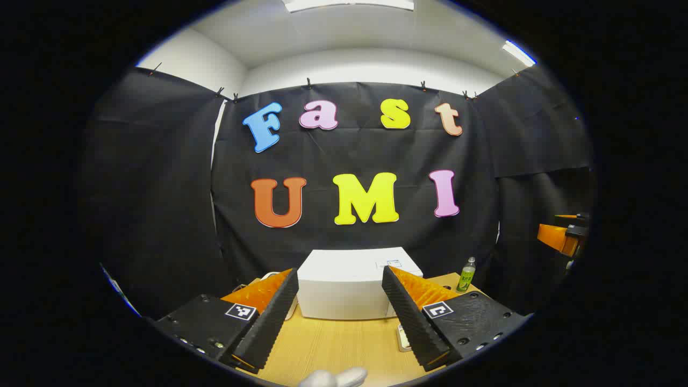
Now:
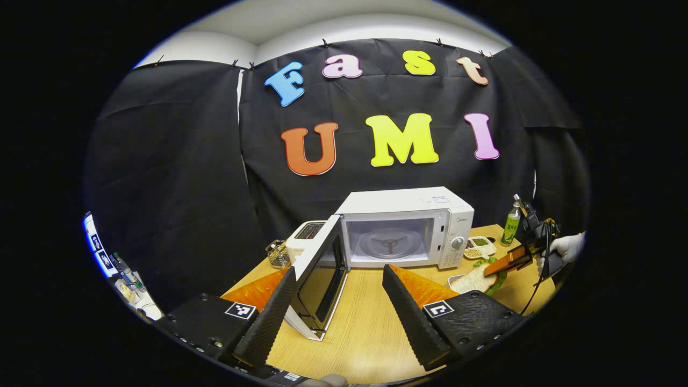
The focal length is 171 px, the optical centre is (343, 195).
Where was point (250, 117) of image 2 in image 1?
[224, 157]
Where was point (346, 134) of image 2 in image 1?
[313, 191]
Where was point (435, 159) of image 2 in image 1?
[395, 218]
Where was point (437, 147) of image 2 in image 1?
[399, 206]
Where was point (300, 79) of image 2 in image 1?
[277, 124]
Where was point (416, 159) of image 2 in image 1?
[377, 218]
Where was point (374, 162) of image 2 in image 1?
[337, 220]
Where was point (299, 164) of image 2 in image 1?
[266, 215]
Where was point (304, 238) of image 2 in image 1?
hidden
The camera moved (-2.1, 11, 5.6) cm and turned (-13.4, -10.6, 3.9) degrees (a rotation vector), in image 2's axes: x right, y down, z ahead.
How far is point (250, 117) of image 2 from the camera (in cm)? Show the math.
Match in image 1: (224, 157)
Lens distortion: too large to triangulate
Estimated depth: about 77.6 cm
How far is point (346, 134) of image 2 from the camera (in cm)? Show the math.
Match in image 1: (313, 191)
Lens distortion: too large to triangulate
Estimated depth: about 77.7 cm
